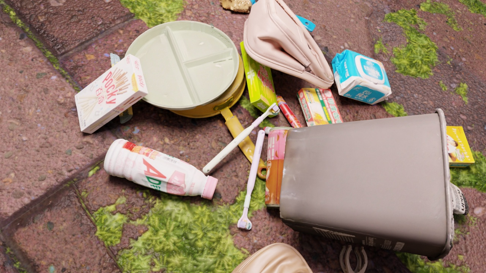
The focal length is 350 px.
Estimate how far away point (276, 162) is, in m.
0.62
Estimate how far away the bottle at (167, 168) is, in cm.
62.8
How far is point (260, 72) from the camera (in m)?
0.72
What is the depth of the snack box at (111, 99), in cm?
65.5
